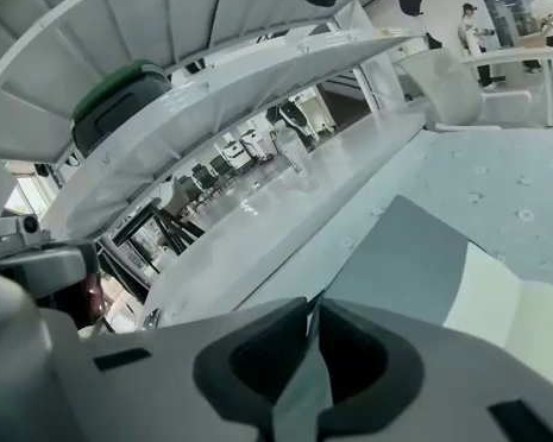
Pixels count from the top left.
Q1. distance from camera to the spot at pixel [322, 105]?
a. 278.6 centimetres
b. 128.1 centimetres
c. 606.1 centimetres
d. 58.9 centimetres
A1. a

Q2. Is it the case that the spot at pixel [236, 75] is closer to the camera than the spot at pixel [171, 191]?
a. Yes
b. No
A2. a

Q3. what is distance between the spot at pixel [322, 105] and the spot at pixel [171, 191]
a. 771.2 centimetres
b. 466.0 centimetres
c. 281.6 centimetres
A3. c

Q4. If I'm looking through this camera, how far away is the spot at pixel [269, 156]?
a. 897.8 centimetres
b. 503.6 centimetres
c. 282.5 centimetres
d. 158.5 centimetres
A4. b

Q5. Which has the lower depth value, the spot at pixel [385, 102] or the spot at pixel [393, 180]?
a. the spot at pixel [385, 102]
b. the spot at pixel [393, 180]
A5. b

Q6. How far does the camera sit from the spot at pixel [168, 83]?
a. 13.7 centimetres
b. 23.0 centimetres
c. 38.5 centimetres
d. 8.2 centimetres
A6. c

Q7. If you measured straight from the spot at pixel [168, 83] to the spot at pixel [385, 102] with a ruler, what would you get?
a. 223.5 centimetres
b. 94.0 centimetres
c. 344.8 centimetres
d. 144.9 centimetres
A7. d

